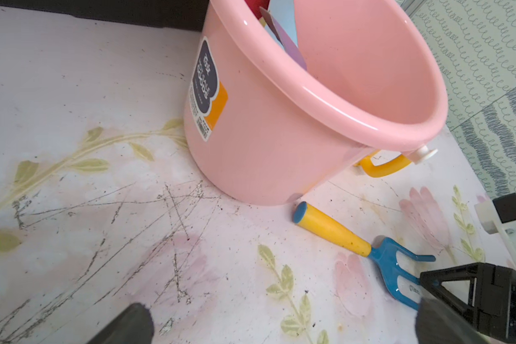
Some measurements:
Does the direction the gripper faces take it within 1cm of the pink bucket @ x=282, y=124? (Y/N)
N
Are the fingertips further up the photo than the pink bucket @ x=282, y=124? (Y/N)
N.
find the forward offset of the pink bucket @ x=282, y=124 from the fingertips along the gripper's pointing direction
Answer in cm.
Close to 11.0cm.
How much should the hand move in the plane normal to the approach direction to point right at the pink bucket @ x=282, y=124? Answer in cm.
Go 0.1cm left and 2.3cm up.
